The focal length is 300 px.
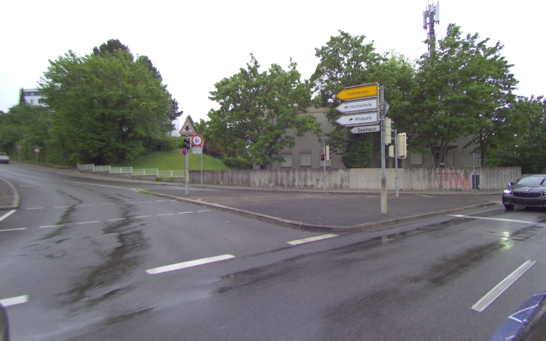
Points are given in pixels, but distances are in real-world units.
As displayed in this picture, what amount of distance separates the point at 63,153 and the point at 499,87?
54.4 metres

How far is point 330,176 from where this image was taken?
25298mm

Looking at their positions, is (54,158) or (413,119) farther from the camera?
(54,158)

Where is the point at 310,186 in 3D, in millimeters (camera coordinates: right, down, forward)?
(3178, 1316, 25427)

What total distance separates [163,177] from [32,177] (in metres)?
12.0

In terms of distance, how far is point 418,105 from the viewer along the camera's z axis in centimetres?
3206

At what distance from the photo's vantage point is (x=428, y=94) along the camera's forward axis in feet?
83.4

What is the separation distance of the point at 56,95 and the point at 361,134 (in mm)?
36697

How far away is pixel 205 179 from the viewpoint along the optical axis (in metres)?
27.4

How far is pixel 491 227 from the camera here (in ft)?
26.6

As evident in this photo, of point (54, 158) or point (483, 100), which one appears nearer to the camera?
point (483, 100)

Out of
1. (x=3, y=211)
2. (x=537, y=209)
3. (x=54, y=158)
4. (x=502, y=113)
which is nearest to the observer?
(x=3, y=211)

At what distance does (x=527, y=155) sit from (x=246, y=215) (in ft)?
184

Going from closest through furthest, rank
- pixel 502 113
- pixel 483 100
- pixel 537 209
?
pixel 537 209, pixel 483 100, pixel 502 113

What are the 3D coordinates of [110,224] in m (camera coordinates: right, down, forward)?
(-4.33, 1.40, 8.13)

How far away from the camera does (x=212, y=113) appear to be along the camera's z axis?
101ft

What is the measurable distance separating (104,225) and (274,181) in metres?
18.4

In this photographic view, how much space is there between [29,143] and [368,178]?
5392cm

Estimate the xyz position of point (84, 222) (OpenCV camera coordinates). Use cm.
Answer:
(-524, 139, 848)

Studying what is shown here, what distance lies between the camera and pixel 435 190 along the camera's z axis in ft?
80.4

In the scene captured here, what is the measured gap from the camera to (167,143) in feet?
163

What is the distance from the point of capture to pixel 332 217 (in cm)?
875

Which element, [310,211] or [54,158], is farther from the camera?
[54,158]
